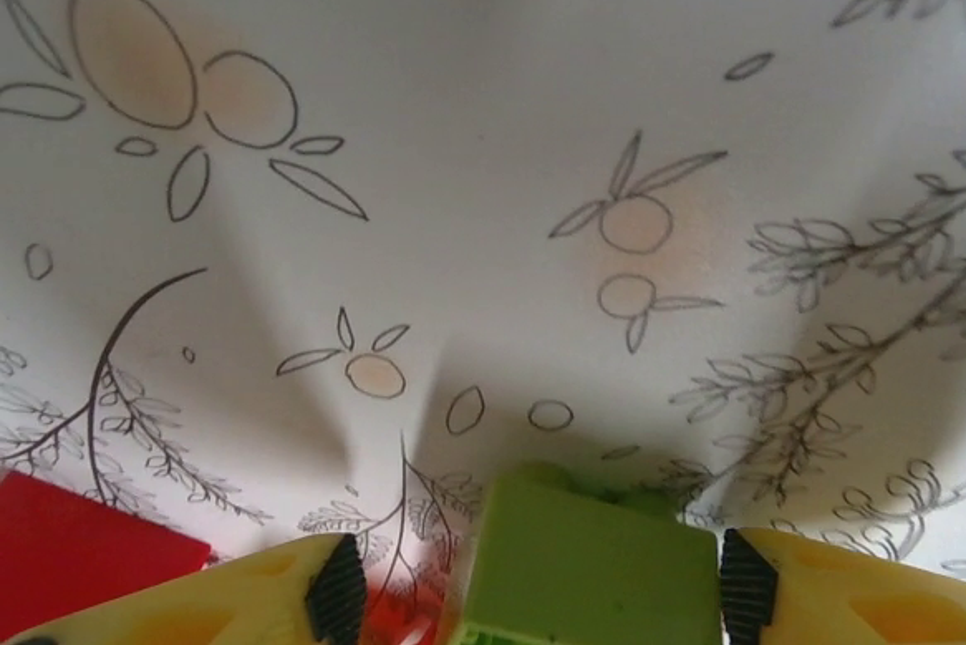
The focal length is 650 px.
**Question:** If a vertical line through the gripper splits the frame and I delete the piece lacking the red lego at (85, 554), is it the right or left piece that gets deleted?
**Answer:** right

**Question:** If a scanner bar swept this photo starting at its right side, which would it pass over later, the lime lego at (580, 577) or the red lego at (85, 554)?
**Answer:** the red lego

